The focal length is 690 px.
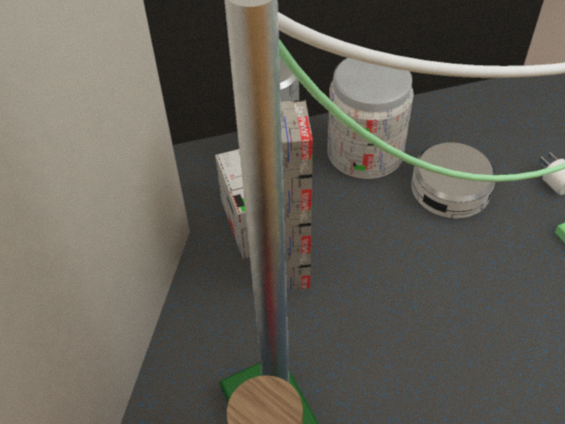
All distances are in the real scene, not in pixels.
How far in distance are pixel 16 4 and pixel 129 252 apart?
244 mm

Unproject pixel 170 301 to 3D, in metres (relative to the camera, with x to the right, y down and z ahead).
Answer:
(-0.106, 0.085, 0.663)

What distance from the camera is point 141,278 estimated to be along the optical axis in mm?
588

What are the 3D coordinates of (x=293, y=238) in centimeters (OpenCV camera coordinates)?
(1.0, 2.3, 60.4)

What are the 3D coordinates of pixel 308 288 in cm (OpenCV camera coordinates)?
(2.6, 7.3, 66.7)

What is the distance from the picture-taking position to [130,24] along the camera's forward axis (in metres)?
0.490

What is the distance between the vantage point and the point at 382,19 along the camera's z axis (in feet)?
3.426

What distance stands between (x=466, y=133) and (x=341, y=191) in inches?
6.84

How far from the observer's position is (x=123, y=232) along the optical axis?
0.532 m

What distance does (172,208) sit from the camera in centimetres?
64.7

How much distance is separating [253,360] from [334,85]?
0.283m

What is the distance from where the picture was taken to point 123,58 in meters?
0.486

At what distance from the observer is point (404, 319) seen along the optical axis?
0.644m

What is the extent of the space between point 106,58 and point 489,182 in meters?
0.415

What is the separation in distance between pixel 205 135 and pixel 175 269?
0.474 meters

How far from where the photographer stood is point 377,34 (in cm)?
106.2

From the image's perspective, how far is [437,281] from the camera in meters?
0.670
